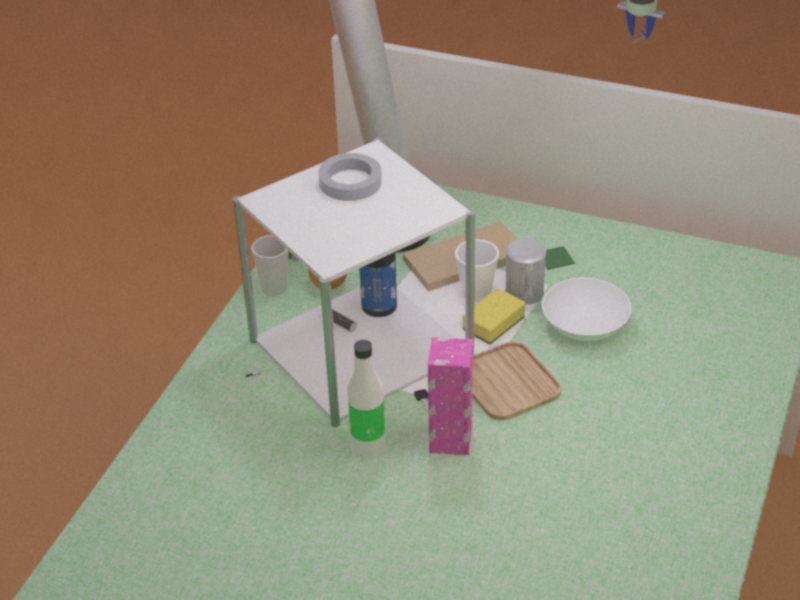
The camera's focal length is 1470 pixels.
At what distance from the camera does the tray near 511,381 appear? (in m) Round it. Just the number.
2.6
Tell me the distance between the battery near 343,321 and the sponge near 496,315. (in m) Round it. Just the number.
0.3
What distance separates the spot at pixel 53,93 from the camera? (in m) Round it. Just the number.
4.6
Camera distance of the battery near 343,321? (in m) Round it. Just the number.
2.7
